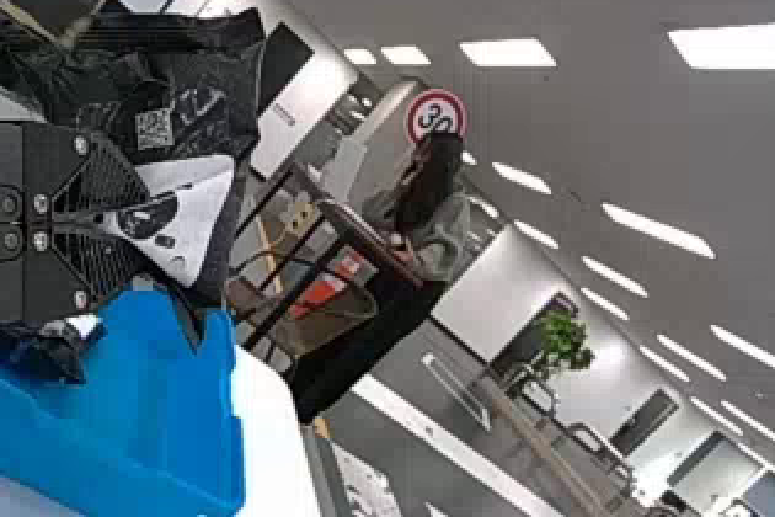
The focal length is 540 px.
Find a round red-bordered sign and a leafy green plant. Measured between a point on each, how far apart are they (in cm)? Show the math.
Round red-bordered sign: at (419, 112), depth ~ 365.6 cm
Leafy green plant: at (562, 340), depth ~ 650.3 cm
Difference in the image plane ~ 321.4 cm
Depth difference = 650.3 - 365.6 = 284.7 cm
Straight-line distance = sqrt(difference in the image plane**2 + depth difference**2) = sqrt(321.4**2 + 284.7**2) = 429.4 cm
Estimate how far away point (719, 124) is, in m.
2.986
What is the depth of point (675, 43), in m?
2.601
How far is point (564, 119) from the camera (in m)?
4.229
